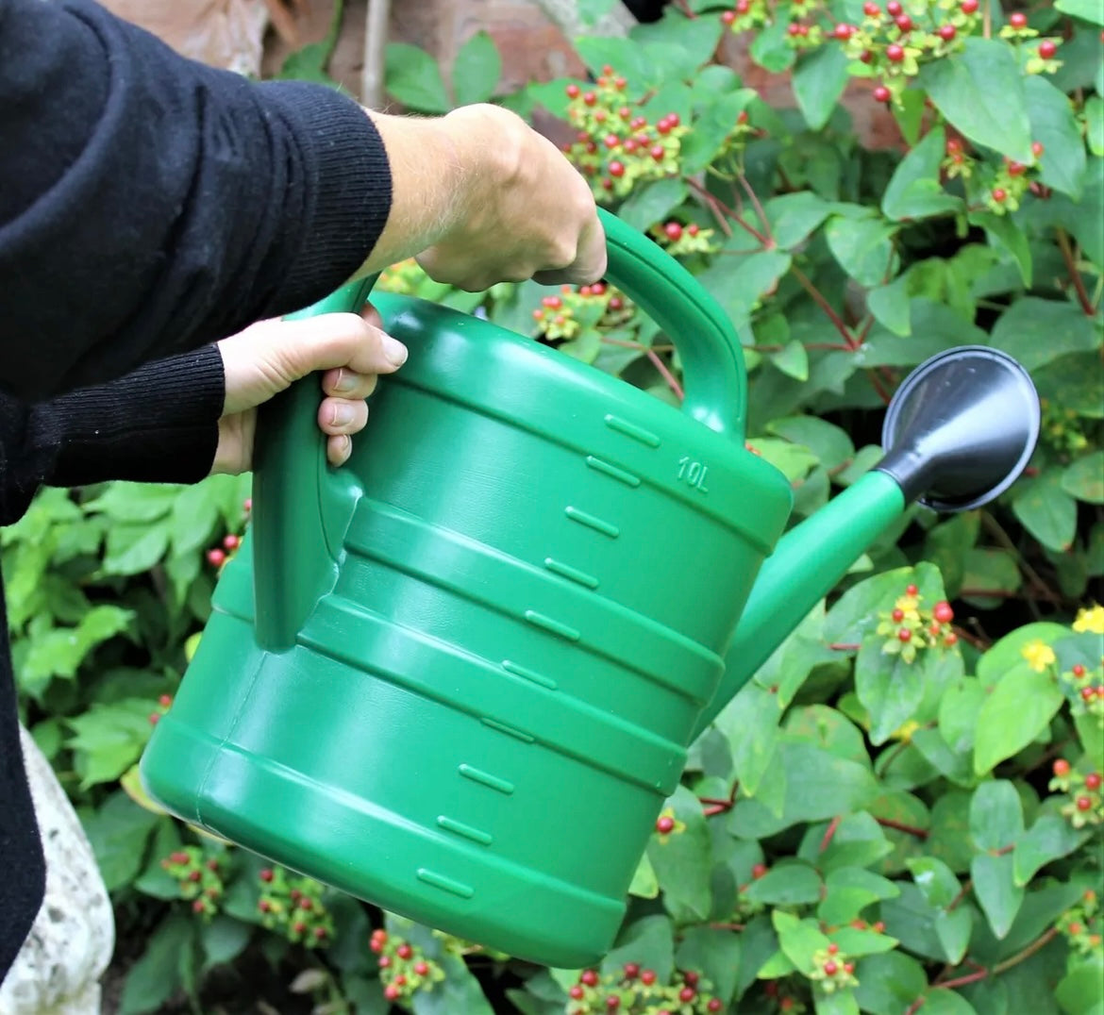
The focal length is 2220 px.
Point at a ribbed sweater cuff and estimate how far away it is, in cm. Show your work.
Pixel: (333, 186)
Endpoints: (325, 86), (336, 287)
Size in pixels = √((336 − 325)² + (287 − 86)²) = 201 px
True size ≈ 9.1 cm
Distance from the camera = focal length × true size / size in pixels = 2220 × 9.1 / 201 = 100.5 cm
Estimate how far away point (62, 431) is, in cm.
125.7
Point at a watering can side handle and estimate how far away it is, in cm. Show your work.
Pixel: (293, 496)
Endpoints: (271, 649), (320, 301)
Size in pixels = √((320 − 271)² + (649 − 301)²) = 351 px
True size ≈ 18.1 cm
Distance from the camera = focal length × true size / size in pixels = 2220 × 18.1 / 351 = 114.5 cm
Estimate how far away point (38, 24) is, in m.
0.906
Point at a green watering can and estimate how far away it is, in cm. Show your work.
Pixel: (526, 610)
Endpoints: (194, 822), (995, 352)
Size in pixels = √((995 − 194)² + (822 − 352)²) = 929 px
True size ≈ 48.3 cm
Distance from the camera = focal length × true size / size in pixels = 2220 × 48.3 / 929 = 115.4 cm
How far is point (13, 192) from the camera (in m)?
0.907
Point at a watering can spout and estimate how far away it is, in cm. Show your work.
Pixel: (920, 462)
Endpoints: (694, 730), (1019, 366)
Size in pixels = √((1019 − 694)² + (730 − 366)²) = 488 px
True size ≈ 31.1 cm
Distance from the camera = focal length × true size / size in pixels = 2220 × 31.1 / 488 = 141.5 cm
